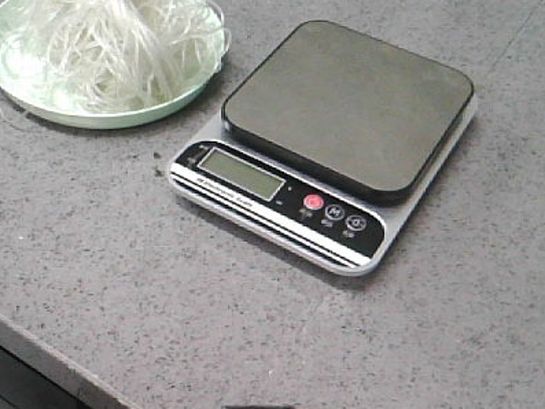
### Was the camera aimed too far right to have the plate at <11, 66> centred?
yes

### Suppose you trimmed away the left half of the picture. Would most of the plate at <11, 66> remain?
no

